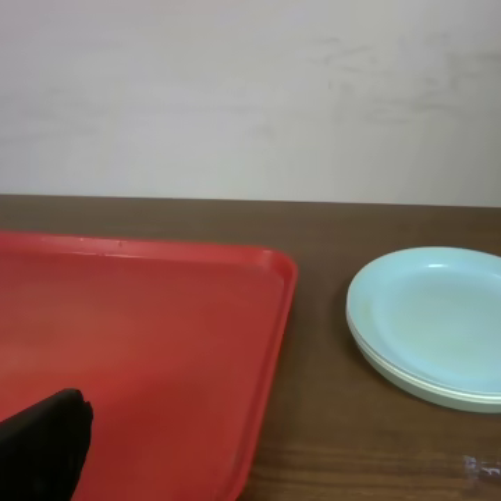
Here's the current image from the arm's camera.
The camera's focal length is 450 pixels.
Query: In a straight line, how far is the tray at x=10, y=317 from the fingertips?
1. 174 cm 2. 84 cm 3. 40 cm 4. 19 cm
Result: 3
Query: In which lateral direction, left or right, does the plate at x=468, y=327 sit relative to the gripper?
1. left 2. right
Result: 2
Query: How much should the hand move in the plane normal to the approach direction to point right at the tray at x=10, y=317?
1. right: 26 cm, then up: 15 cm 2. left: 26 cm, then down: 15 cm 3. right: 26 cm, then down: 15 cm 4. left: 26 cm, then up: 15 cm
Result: 2
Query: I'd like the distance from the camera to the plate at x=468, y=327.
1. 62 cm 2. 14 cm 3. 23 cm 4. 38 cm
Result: 4
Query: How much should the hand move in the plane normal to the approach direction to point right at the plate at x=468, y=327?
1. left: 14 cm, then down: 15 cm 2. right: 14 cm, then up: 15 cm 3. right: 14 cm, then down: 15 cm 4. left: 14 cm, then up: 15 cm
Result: 3
